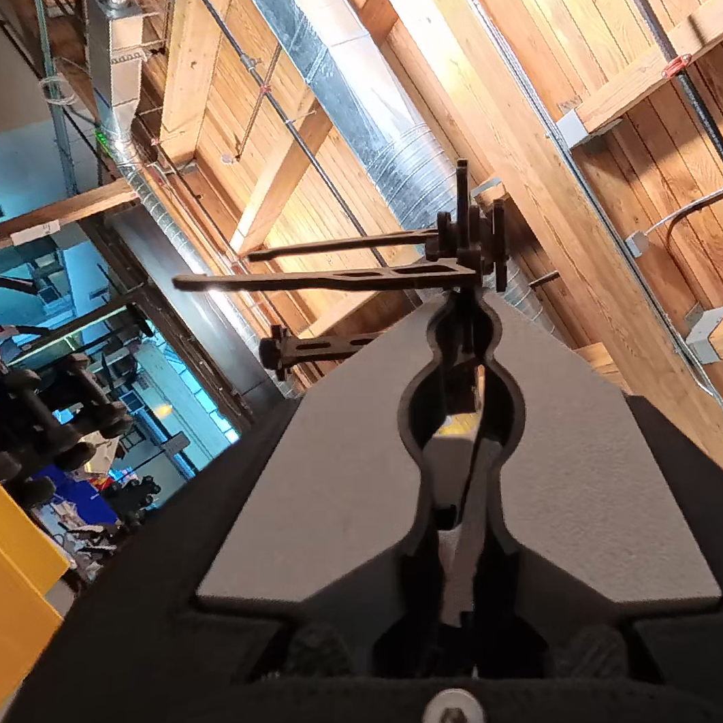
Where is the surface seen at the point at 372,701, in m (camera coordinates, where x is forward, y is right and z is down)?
(0.054, 0.002, 0.032)

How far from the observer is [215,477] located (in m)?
0.087

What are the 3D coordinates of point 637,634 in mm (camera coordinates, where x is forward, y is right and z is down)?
(57, 31, 31)

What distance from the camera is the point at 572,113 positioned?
2332mm

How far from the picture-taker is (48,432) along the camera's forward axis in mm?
1048

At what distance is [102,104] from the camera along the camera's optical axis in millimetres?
5461

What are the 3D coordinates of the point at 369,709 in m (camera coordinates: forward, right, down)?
(0.053, 0.002, 0.033)

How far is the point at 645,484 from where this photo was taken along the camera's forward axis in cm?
7.2

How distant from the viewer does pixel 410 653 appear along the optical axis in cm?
18.4

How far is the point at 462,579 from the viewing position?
17.0cm

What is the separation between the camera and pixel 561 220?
2.427m

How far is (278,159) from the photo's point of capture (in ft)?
14.791
